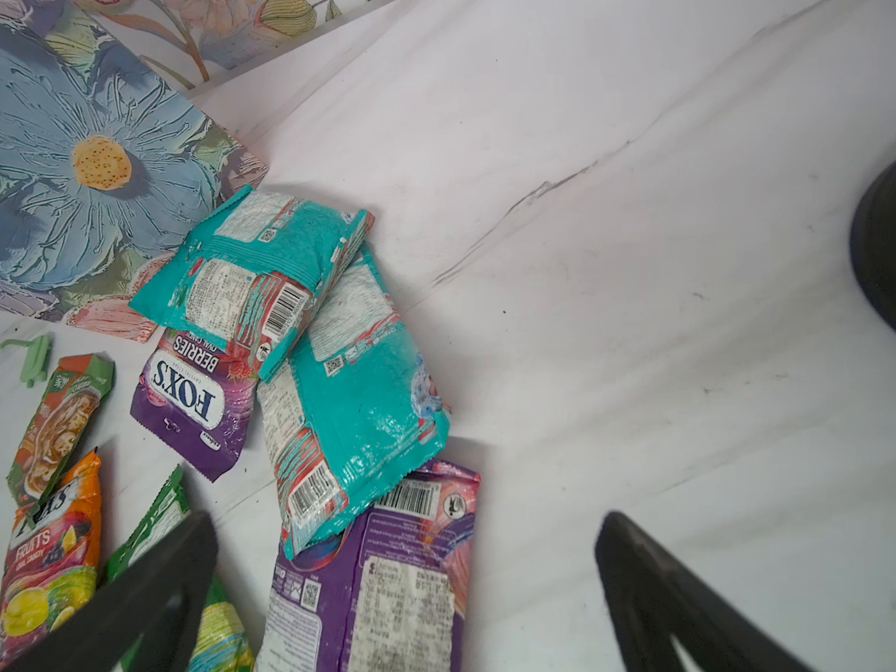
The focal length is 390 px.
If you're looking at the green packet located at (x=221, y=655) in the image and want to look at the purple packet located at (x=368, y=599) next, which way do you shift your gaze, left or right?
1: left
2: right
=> 2
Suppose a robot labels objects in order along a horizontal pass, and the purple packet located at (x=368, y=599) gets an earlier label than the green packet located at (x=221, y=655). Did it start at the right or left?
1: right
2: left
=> 1
